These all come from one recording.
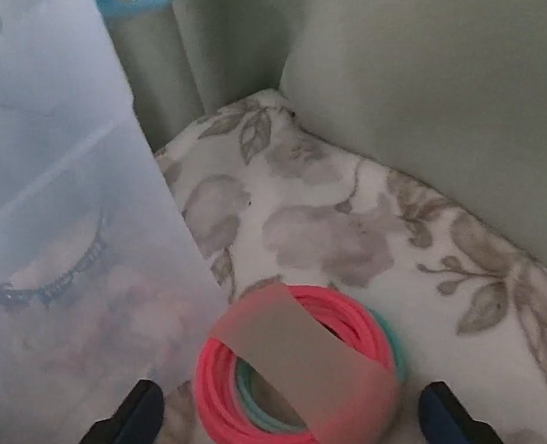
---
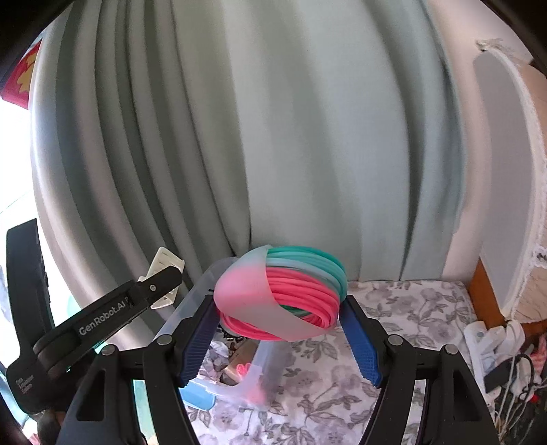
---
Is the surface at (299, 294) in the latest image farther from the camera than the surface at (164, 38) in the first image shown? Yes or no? No.
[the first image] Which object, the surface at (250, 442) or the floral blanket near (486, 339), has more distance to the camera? floral blanket near (486, 339)
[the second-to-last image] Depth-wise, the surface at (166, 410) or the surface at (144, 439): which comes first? surface at (144, 439)
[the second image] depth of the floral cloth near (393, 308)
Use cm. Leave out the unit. 43.0
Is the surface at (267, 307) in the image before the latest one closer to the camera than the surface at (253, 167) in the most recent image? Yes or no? Yes.
